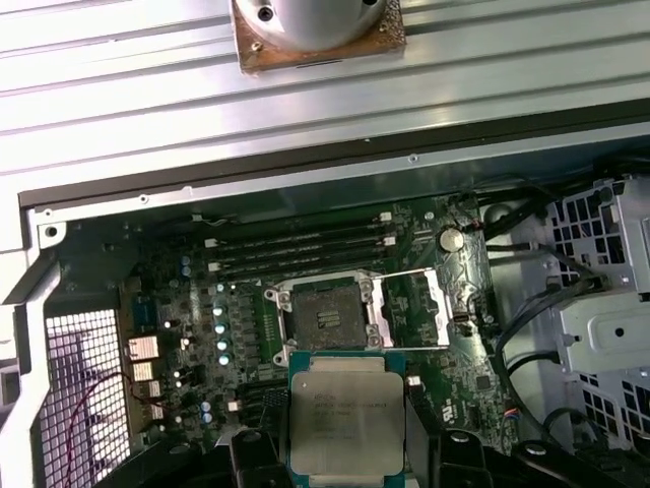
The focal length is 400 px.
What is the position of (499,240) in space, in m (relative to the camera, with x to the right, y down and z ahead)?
(0.159, -0.007, 0.363)

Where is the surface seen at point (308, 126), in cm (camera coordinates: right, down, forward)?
(-1.4, -11.3, 37.5)

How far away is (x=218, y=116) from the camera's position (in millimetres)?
378

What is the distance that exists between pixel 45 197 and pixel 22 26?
30.3 cm

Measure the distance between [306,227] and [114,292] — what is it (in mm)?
161

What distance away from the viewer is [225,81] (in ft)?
1.249

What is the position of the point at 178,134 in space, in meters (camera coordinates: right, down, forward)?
(-0.136, -0.107, 0.377)

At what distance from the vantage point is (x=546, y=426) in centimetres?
32.1

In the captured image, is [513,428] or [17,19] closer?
[513,428]

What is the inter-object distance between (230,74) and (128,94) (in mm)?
99

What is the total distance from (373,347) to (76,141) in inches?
13.09

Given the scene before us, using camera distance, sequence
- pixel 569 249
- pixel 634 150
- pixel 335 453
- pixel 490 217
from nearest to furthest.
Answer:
1. pixel 335 453
2. pixel 634 150
3. pixel 569 249
4. pixel 490 217

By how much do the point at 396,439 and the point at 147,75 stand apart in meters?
0.385

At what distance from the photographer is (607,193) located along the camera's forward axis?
10.86 inches

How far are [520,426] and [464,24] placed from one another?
1.208 feet

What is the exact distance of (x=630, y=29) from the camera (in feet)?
1.211

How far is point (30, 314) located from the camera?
216 millimetres

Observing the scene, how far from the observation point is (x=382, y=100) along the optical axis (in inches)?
14.78

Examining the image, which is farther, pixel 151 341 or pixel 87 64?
pixel 87 64

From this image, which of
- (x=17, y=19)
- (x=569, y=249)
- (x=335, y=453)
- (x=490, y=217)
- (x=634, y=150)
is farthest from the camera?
(x=17, y=19)

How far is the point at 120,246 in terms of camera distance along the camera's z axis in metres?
0.280

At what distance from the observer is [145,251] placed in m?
0.351
